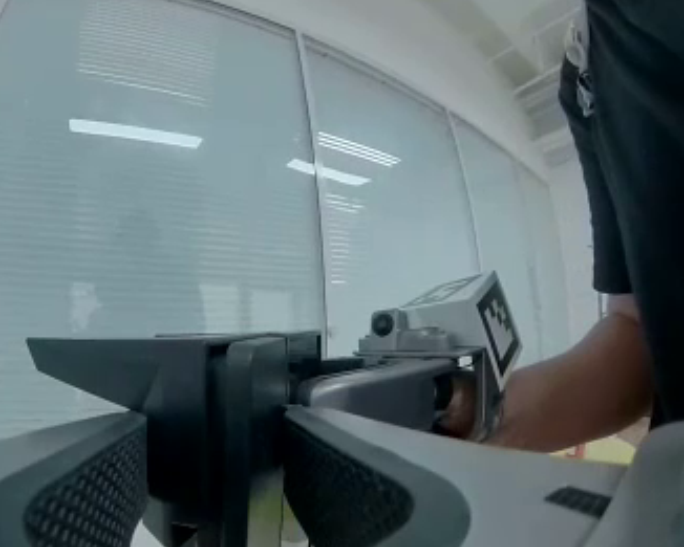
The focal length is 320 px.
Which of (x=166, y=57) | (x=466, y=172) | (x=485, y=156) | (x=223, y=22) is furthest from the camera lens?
(x=485, y=156)

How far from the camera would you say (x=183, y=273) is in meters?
0.726

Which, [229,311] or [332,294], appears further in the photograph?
[332,294]

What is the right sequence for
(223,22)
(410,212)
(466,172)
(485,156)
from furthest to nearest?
(485,156)
(466,172)
(410,212)
(223,22)

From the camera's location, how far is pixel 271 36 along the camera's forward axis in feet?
3.454

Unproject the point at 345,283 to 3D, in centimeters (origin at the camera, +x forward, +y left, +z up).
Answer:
(107.1, -1.1, -3.4)

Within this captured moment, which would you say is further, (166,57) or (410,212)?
(410,212)

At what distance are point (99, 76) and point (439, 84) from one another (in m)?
1.845

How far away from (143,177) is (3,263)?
41.6cm

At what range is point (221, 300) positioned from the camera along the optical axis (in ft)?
2.588

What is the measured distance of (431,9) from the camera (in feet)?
7.020

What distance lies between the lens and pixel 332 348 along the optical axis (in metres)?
0.999

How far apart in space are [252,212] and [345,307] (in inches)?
16.71

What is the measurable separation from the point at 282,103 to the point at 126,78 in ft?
1.747

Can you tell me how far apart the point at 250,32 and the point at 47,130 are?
84.9 centimetres

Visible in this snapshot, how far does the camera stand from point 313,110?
3.631 ft

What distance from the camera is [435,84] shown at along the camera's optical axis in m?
1.790

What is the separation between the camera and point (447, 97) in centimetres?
184.7

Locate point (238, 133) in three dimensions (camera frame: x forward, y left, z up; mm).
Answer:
(884, 295, 437)

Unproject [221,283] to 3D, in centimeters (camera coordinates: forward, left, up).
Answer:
(79.3, 31.1, -3.1)

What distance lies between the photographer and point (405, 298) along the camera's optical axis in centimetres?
127.6

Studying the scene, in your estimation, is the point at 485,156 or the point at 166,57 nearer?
the point at 166,57

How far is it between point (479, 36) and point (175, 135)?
9.173 ft
